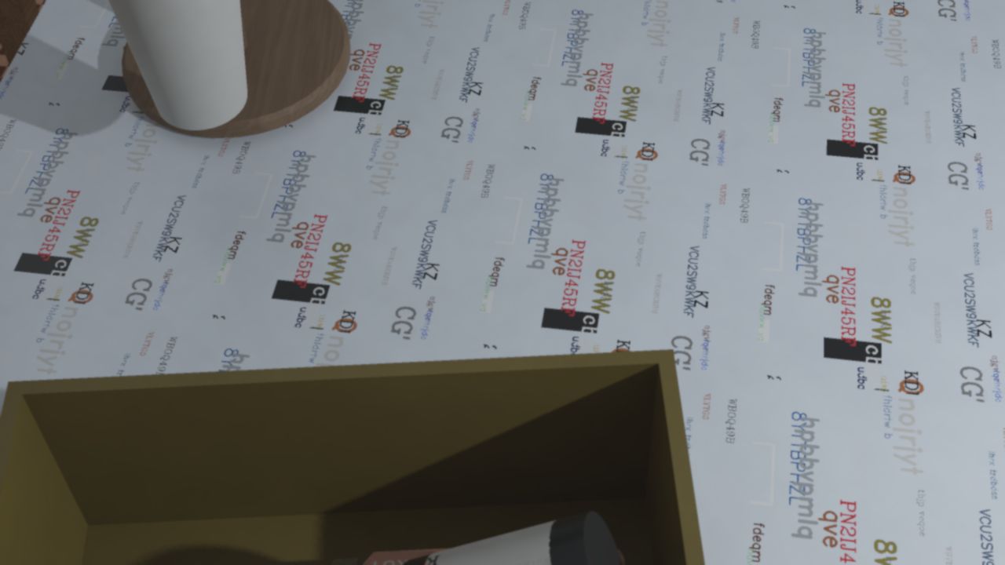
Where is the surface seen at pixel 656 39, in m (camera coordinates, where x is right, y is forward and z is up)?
(0.104, 0.951, 0.164)

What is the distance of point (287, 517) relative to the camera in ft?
2.368

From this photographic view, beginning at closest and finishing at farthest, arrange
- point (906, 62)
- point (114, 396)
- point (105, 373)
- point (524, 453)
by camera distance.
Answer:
1. point (114, 396)
2. point (524, 453)
3. point (105, 373)
4. point (906, 62)

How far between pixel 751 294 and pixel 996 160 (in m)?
0.192

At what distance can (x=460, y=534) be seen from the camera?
713 millimetres

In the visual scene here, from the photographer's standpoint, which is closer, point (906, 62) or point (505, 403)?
point (505, 403)

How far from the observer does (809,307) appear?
0.803m

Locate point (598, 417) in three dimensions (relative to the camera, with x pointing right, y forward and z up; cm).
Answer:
(4.5, 66.4, -6.3)

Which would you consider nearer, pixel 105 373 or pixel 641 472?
pixel 641 472

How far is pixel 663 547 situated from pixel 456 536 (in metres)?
0.115

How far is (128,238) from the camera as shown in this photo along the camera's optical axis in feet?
2.789

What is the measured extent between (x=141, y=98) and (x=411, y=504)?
35.2 centimetres

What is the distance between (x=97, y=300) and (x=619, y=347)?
30.3cm

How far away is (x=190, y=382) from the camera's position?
633 mm

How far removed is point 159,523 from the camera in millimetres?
722

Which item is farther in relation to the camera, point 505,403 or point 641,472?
point 641,472

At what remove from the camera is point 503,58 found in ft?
3.095

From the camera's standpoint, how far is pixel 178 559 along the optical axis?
70.8cm

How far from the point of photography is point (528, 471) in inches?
27.52

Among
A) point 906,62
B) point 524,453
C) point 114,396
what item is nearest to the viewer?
point 114,396

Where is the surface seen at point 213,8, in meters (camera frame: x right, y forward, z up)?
(-0.156, 0.761, 0.148)

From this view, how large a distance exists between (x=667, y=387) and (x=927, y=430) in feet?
0.652

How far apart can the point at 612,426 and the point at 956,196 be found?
1.024 ft
